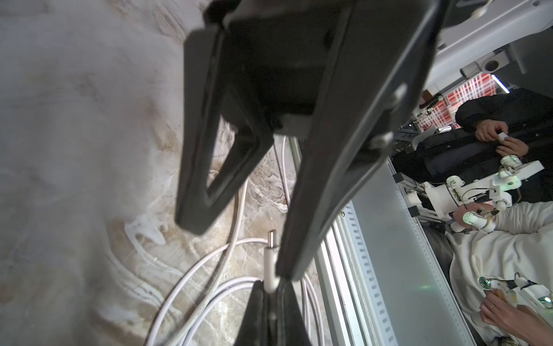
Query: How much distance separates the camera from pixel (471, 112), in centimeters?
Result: I'd estimate 99.2 cm.
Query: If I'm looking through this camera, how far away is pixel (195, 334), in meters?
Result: Pixel (195, 334) sits about 0.144 m away.
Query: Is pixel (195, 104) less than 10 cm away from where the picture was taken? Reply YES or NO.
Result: YES
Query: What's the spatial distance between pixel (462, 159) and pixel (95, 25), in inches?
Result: Estimated: 55.7 in.
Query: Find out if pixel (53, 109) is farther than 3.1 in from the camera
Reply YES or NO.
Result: YES
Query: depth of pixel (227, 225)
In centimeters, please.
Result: 20.0 cm from the camera.
